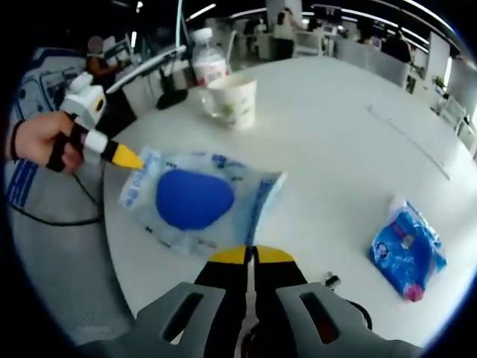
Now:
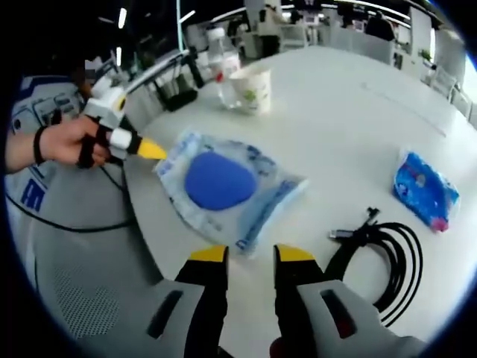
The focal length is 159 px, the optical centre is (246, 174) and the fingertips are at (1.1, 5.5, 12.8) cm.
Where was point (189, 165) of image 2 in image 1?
[156, 188]
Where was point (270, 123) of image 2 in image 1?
[252, 140]
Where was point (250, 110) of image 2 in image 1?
[228, 124]
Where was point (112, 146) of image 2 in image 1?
[86, 149]
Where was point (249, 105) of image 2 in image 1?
[226, 119]
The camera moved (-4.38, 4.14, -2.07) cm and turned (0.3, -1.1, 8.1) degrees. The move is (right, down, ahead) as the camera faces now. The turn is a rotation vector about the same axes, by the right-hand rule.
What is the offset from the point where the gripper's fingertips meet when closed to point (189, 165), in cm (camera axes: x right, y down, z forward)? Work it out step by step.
In image 1: (156, 188)
Lens distortion: too large to triangulate
Depth by eye ≈ 22.9 cm
Right of the camera ≈ -8.6 cm
Down from the camera ≈ -1.3 cm
From the fingertips = (right, down, depth) − fingertips = (-8.6, -1.3, 22.9) − (1.1, 5.5, 12.8) = (-9.7, -6.8, 10.1) cm
If I closed now, would that point be between the fingertips? no
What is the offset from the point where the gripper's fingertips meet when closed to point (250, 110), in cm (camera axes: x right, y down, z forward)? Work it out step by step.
In image 1: (228, 124)
Lens distortion: small
Corrected for the turn = (228, 124) rotated by (-0.3, 1.1, -8.1) degrees = (224, 128)
Parallax in x = 224 − 250 = -26 px
Pixels from centre = 224 − 246 = -22 px
Depth = (focal length × move right − pixels from centre × move ahead) / parallax = (159 × (-4.38) − (-22) × (-2.07)) / (-26) = (-696.42 − 45.54) / (-26) = -741.96 / (-26) = 28.5 cm
Right of the camera ≈ 0.7 cm
Down from the camera ≈ -12.4 cm
From the fingertips = (right, down, depth) − fingertips = (0.7, -12.4, 28.5) − (1.1, 5.5, 12.8) = (-0.4, -17.9, 15.7) cm
If I closed now, would that point be between the fingertips? no
